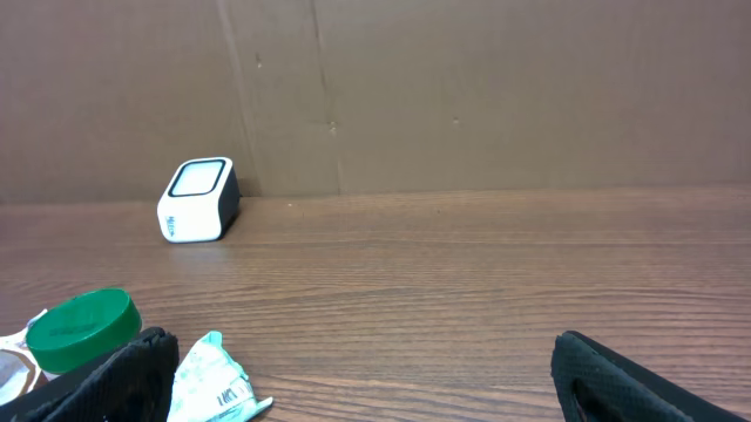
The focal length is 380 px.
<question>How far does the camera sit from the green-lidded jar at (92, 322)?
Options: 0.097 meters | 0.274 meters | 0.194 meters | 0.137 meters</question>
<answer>0.274 meters</answer>
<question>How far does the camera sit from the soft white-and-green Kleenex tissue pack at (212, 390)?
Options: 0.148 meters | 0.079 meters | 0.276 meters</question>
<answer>0.276 meters</answer>
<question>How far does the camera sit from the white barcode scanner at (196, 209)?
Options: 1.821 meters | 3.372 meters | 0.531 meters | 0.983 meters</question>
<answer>0.531 meters</answer>
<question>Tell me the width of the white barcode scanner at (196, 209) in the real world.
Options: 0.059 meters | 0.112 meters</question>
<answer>0.112 meters</answer>
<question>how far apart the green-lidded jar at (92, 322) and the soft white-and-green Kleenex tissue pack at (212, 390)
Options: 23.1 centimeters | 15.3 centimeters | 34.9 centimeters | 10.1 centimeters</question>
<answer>10.1 centimeters</answer>
